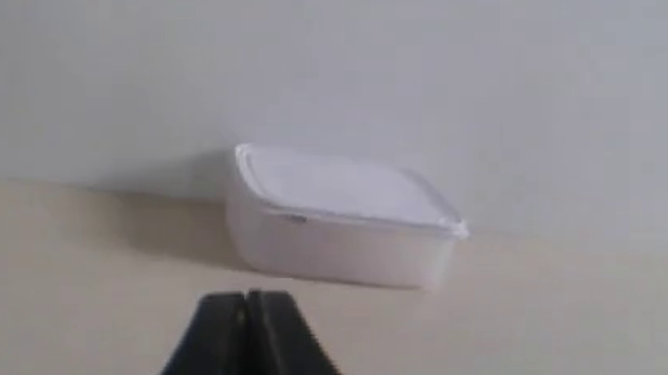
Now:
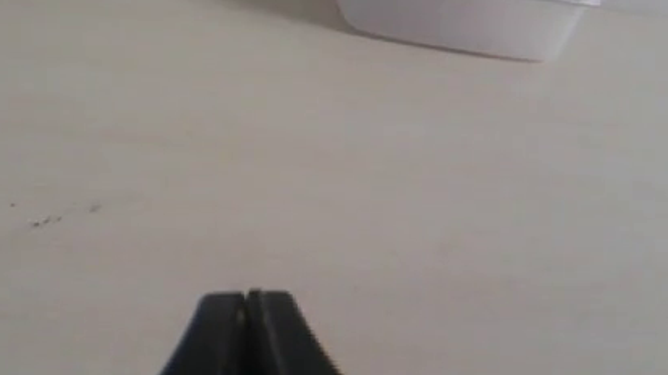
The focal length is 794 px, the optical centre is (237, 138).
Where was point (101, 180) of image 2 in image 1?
out of view
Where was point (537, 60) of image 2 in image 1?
[421, 288]
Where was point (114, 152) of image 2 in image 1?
out of view
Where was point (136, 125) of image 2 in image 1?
out of view
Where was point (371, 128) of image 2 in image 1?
hidden
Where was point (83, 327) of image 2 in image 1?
out of view
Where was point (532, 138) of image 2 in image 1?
[423, 367]
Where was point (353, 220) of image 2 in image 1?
out of view
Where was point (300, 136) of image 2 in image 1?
out of view
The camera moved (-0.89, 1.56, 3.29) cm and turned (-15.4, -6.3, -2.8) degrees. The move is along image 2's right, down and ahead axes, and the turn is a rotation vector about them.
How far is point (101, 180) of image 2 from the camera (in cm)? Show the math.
In image 1: out of view, so can't triangulate
Estimated depth: about 40.3 cm
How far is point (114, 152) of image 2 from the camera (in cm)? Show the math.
In image 1: out of view, so can't triangulate
Estimated depth: about 42.3 cm
